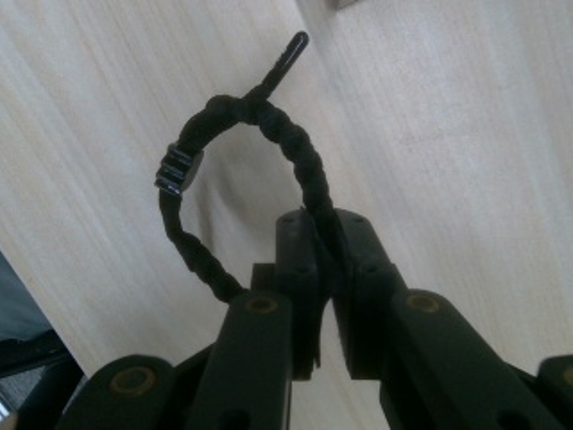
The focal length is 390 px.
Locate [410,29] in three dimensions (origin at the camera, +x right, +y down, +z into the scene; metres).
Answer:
(0.041, -0.062, 0.129)

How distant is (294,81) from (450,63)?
2.09 inches

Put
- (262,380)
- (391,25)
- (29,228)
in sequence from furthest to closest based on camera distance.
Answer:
(29,228), (391,25), (262,380)

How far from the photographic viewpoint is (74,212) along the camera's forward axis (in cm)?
14.7

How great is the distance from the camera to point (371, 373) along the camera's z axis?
79 mm

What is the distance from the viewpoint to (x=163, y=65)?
133 mm

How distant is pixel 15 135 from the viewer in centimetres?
13.9

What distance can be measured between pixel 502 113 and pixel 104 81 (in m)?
0.14

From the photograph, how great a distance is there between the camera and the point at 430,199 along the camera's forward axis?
14.6cm

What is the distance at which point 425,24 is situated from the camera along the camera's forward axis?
12.8 centimetres

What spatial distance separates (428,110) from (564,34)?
1.93 inches

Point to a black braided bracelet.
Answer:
(305, 158)

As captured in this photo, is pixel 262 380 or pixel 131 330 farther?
pixel 131 330

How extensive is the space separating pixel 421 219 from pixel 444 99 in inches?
1.73

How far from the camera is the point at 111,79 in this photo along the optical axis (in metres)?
0.13

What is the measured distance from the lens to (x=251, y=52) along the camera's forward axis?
0.431ft

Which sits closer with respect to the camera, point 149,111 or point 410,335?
point 410,335

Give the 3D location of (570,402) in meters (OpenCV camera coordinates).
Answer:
(0.038, 0.025, 0.051)
